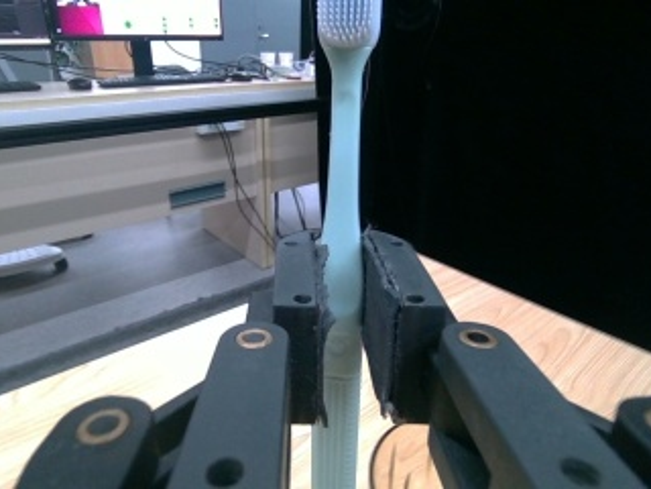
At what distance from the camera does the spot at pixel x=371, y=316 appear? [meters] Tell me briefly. In this image, the depth of the spot at pixel x=371, y=316 is roughly 0.094 meters.
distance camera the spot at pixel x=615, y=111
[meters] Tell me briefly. The distance from the camera to the spot at pixel x=615, y=111 is 0.953 meters.
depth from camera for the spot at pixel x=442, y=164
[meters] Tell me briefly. Seen from the camera, the spot at pixel x=442, y=164 lies at a depth of 1.354 meters.
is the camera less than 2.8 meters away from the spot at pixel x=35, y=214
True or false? true
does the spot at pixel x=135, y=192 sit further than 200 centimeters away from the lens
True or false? false
